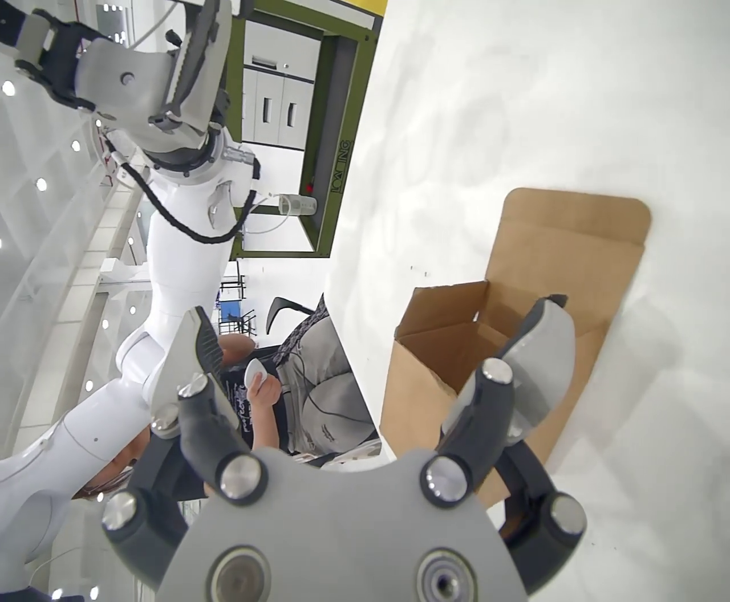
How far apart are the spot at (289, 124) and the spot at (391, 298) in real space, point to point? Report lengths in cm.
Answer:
130.4 cm.
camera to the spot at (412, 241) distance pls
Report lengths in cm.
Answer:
28.2 cm.
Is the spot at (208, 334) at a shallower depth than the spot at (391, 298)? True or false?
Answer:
True.
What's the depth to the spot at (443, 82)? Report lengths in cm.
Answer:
22.0 cm.
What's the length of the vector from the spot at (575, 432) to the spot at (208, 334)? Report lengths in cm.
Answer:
21.0 cm.
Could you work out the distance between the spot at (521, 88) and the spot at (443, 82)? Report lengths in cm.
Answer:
8.1 cm.
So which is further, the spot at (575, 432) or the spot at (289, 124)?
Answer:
The spot at (289, 124).
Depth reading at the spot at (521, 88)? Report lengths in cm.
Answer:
16.2 cm.
